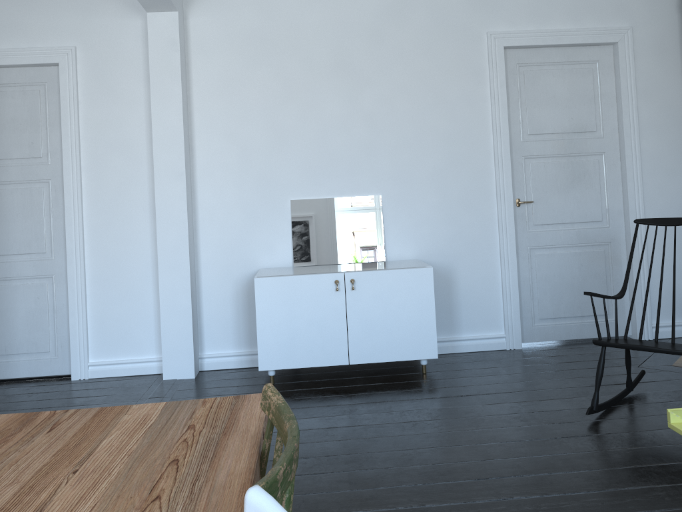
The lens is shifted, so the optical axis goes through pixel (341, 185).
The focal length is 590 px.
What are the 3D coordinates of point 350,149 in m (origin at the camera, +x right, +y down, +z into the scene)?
(0.07, -0.28, 4.52)

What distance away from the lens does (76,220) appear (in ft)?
14.3

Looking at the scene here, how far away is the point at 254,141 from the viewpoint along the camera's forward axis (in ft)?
14.7

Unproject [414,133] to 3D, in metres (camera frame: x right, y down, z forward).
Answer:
(0.57, -0.41, 4.55)

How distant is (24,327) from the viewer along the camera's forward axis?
4.38 metres

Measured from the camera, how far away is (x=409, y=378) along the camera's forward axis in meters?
3.93

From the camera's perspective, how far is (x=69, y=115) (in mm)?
4374

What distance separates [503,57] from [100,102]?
3.11m

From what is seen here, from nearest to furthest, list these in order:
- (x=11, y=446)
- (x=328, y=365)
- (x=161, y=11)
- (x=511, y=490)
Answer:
(x=11, y=446) → (x=511, y=490) → (x=328, y=365) → (x=161, y=11)

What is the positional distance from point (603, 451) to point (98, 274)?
3.49 m

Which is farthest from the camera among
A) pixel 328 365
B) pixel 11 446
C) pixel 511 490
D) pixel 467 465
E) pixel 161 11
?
pixel 161 11

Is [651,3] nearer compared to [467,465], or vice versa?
[467,465]

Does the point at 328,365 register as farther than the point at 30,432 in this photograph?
Yes

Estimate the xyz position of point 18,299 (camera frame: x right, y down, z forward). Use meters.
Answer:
(-2.41, 0.85, 4.38)

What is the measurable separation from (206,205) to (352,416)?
195cm

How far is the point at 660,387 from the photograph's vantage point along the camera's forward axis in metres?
3.49

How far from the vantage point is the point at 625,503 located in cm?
223

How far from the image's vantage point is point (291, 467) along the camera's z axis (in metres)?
0.92

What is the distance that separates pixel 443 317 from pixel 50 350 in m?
2.98

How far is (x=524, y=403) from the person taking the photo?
3.35 m

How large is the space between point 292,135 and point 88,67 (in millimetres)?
1604

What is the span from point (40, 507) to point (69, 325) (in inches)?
145
